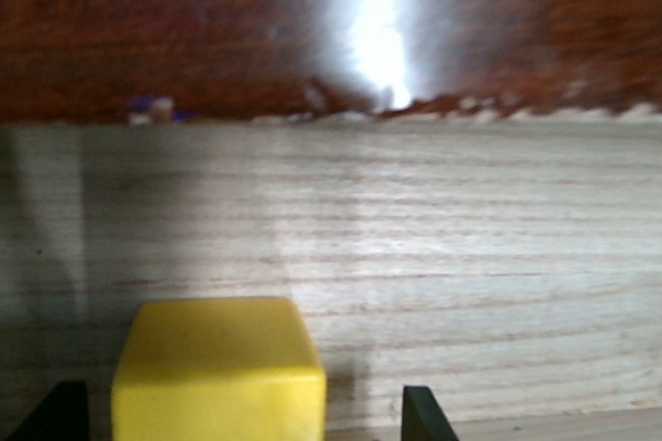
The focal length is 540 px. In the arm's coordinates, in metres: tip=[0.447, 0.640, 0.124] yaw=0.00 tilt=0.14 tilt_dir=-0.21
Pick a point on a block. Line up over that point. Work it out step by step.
Block: pixel (219, 382)
Where the gripper would land: (250, 398)
Gap right in the image ≈ -0.010 m
Gap up in the image ≈ 0.025 m
Image right, in the arm's axes = (cos(yaw), sin(yaw)) = (cos(0.00), sin(0.00)) = (1.000, 0.000)
Image up, in the arm's axes = (-sin(yaw), cos(yaw)) = (0.000, 1.000)
Move = gap right × image right + gap up × image up = -0.010 × (1.000, 0.000) + 0.025 × (0.000, 1.000) = (-0.010, 0.025) m
Goal = tip + move = (0.447, 0.640) + (-0.010, 0.025) = (0.437, 0.665) m
Length of the move = √((-0.010)² + 0.025²) = 0.027 m
Lined up already (within 0.02 m)? 0.027 ≥ 0.02, so no
